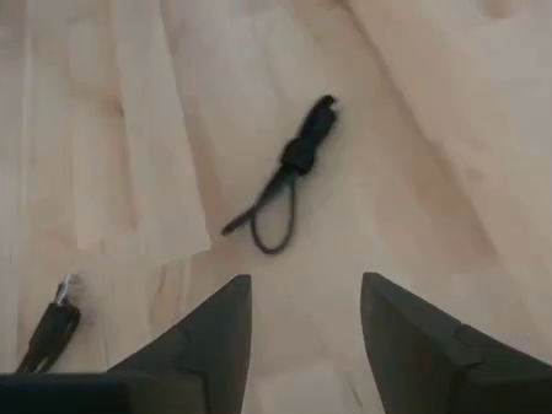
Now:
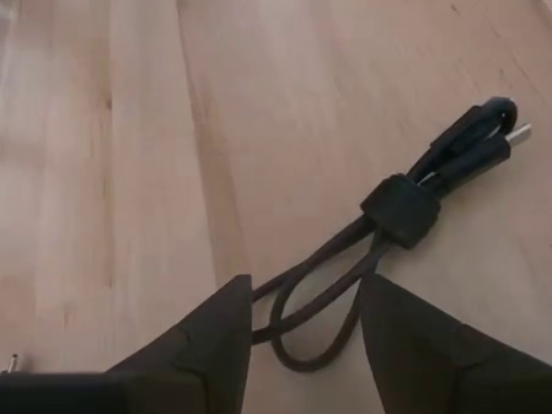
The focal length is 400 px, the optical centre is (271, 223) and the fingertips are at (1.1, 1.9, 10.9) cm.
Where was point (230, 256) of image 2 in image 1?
[215, 204]
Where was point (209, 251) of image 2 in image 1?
[200, 202]
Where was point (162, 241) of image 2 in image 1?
[168, 200]
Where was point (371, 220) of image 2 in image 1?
[286, 164]
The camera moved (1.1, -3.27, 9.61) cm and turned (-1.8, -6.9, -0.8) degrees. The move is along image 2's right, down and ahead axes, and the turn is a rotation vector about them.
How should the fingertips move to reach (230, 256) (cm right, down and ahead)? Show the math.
Match in image 1: (215, 204)
Lens distortion: small
Without the rotation = (215, 204) rotated by (1.8, 6.9, 0.8) degrees = (264, 191)
Parallax in y = 191 - 256 = -65 px
Pixels from centre = 191 - 223 = -32 px
Depth = (focal length * move down - pixels from centre * move ahead) / parallax = (400 * (-3.27) - (-32) * 9.61) / (-65) = (-1308 - (-307.52)) / (-65) = -1000.48 / (-65) = 15.4 cm
Right of the camera = (x - centre x) * depth / focal length = (230 - 271) * 15.4 / 400 = -1.6 cm
Down from the camera = (y - centre y) * depth / focal length = (256 - 223) * 15.4 / 400 = 1.3 cm
From the fingertips = (right, down, depth) - fingertips = (-1.6, 1.3, 15.4) - (1.1, 1.9, 10.9) = (-2.7, -0.6, 4.5) cm
Would the fingertips close on that exact spot? no
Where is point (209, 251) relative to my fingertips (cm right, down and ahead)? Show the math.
Match in image 1: (200, 202)
Lens distortion: small
Without the rotation = (200, 202) rotated by (1.8, 6.9, 0.8) degrees = (249, 189)
Parallax in y = 189 - 251 = -62 px
Pixels from centre = 189 - 223 = -34 px
Depth = (focal length * move down - pixels from centre * move ahead) / parallax = (400 * (-3.27) - (-34) * 9.61) / (-62) = (-1308 - (-326.74)) / (-62) = -981.26 / (-62) = 15.8 cm
Right of the camera = (x - centre x) * depth / focal length = (209 - 271) * 15.8 / 400 = -2.4 cm
Down from the camera = (y - centre y) * depth / focal length = (251 - 223) * 15.8 / 400 = 1.1 cm
From the fingertips = (right, down, depth) - fingertips = (-2.4, 1.1, 15.8) - (1.1, 1.9, 10.9) = (-3.5, -0.8, 4.9) cm
Would the fingertips close on that exact spot? no
